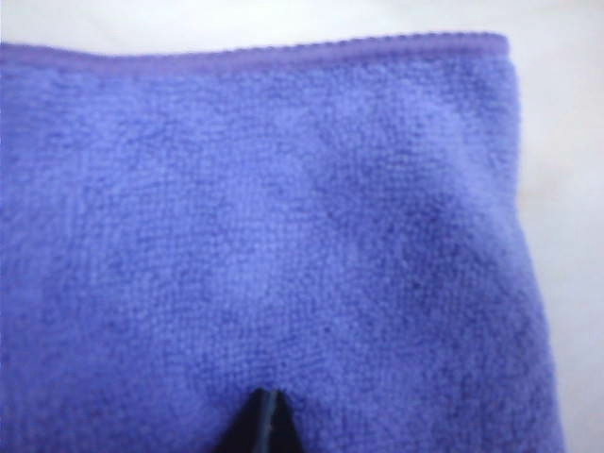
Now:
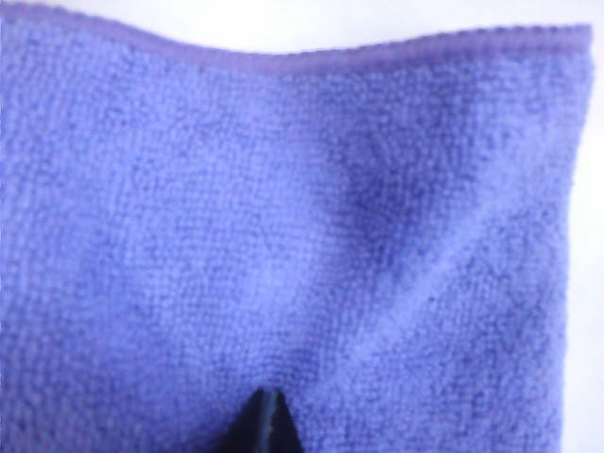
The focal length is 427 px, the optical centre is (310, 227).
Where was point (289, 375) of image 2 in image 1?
moved
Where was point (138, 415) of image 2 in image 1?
moved
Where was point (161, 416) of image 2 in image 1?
moved
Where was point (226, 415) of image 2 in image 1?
moved
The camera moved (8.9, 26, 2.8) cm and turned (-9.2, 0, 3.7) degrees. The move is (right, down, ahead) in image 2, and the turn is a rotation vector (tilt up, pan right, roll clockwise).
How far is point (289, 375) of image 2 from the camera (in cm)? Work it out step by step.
Same point in image 1: it moved, so can't triangulate
Depth by eye: about 9.9 cm
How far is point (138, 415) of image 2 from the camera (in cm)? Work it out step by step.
Same point in image 1: it moved, so can't triangulate
Depth by eye: about 8.7 cm
